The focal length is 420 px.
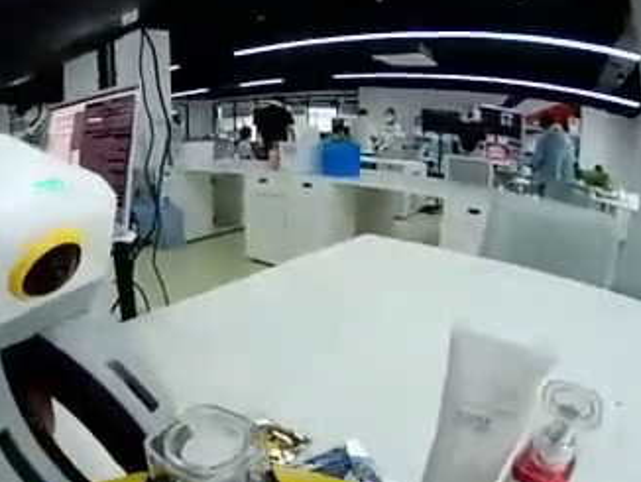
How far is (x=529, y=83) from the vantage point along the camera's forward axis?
4.89m

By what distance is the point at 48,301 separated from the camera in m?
0.11

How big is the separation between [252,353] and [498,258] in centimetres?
93.3

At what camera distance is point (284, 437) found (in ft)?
1.22

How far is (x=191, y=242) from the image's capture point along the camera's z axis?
12.464 ft

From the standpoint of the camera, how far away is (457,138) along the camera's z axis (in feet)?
15.82

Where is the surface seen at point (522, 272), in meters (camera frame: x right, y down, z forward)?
(0.529, 0.063, 0.983)

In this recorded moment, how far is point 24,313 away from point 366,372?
1.480ft

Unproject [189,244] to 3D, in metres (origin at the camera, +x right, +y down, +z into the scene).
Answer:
(-1.219, 0.028, 3.746)

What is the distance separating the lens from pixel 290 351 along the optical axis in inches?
21.52

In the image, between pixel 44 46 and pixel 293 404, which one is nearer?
pixel 293 404

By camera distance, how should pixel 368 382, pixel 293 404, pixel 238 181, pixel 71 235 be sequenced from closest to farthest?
pixel 71 235 < pixel 293 404 < pixel 368 382 < pixel 238 181

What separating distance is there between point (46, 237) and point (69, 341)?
0.06 m

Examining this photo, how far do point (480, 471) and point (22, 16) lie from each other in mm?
880

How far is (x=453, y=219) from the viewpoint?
233.9 cm

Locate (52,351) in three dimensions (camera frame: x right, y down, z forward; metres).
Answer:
(-0.100, 0.041, 0.128)

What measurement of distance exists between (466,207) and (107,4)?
2.18 m

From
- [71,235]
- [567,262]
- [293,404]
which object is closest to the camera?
[71,235]

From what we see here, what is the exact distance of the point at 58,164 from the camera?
0.11 meters

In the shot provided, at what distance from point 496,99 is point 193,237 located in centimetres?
440.7

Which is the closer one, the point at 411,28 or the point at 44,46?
the point at 44,46

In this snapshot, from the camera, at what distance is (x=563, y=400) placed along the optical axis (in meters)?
0.18

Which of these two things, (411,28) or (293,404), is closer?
(293,404)
